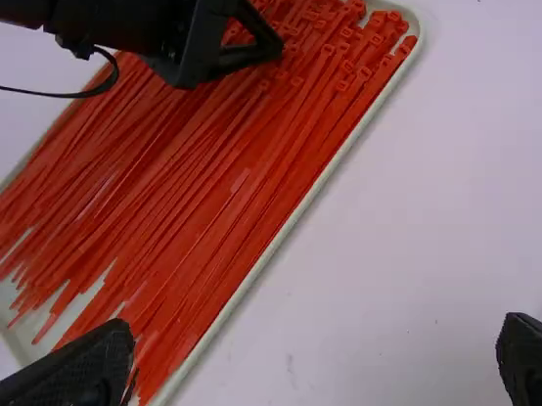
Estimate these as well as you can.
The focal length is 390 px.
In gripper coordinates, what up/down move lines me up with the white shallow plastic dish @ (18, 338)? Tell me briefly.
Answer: Move 15.0 cm down.
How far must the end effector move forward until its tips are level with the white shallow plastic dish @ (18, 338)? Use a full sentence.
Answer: Ignoring sideways offset, the white shallow plastic dish @ (18, 338) is ahead of the fingertips along the approach axis by 14.1 cm.
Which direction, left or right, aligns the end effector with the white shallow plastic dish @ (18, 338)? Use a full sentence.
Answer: To line up with the white shallow plastic dish @ (18, 338), the gripper must shift left.
